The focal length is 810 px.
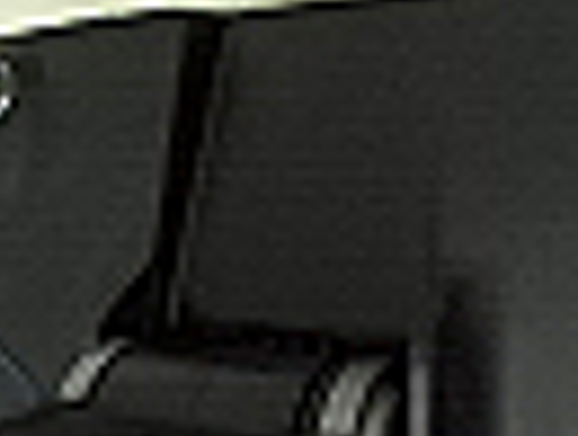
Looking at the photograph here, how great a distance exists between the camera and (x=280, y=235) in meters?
0.533

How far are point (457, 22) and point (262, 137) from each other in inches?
6.46

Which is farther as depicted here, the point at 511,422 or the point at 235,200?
the point at 235,200

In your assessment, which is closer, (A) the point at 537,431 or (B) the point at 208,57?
(A) the point at 537,431

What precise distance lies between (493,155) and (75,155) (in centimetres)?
30.5

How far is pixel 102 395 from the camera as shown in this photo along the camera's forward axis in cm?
42.7

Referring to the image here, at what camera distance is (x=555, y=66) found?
44.1 centimetres

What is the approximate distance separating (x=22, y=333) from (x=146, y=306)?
0.104m

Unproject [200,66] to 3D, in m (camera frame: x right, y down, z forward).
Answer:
(-0.064, -0.111, 0.579)

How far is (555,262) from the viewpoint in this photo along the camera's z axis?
0.426 m

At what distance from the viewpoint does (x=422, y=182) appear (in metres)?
0.493

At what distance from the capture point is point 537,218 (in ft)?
1.417

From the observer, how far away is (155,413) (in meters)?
0.407

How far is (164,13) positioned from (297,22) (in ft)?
0.326

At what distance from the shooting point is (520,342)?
425 millimetres

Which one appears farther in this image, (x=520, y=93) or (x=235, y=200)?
(x=235, y=200)

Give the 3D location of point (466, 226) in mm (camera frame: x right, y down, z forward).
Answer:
(98, 4, 443)

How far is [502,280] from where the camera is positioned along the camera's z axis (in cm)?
43.3

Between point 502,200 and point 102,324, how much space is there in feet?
0.886

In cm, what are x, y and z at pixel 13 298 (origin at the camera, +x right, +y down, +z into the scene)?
(-19.8, 5.7, 58.6)

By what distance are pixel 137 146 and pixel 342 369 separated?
24.2 cm
